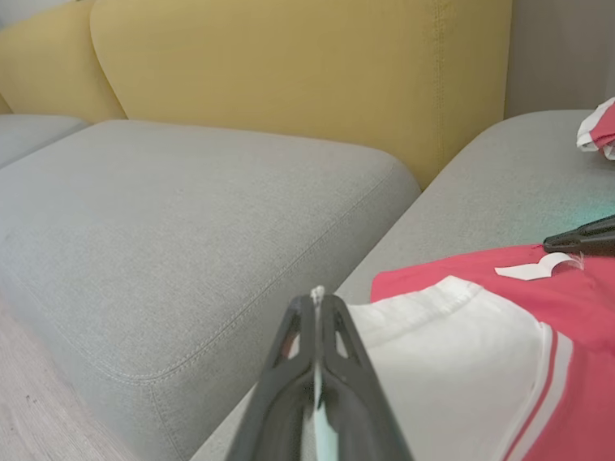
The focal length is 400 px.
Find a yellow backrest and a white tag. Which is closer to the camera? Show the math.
Yellow backrest: pixel (349, 53), depth ≈ 66.0 cm
White tag: pixel (532, 271), depth ≈ 29.3 cm
Comparison: 29.3 < 66.0
Closer to the camera: white tag
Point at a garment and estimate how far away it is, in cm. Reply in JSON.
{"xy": [597, 439], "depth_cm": 17.8}
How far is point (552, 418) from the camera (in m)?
0.180
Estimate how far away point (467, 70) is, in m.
0.645
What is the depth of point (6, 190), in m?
0.876
